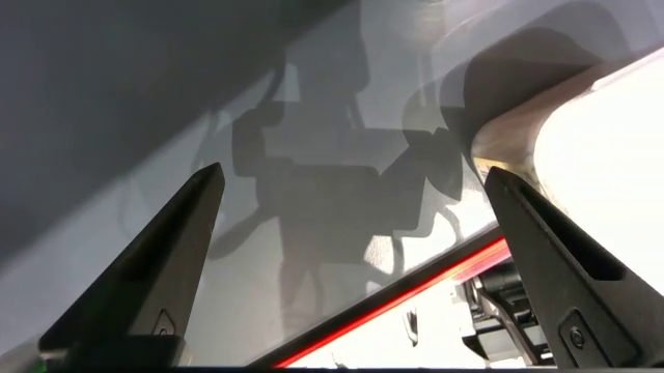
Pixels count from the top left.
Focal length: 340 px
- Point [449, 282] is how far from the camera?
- Around 19 cm
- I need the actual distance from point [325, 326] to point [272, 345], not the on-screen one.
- Around 4 cm
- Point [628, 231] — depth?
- Around 10 cm
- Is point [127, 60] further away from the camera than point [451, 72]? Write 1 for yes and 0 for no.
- 1
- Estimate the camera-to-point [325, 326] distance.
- Around 21 cm
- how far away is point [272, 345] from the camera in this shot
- Around 22 cm
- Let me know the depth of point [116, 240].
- Around 22 cm
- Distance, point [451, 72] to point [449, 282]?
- Around 11 cm
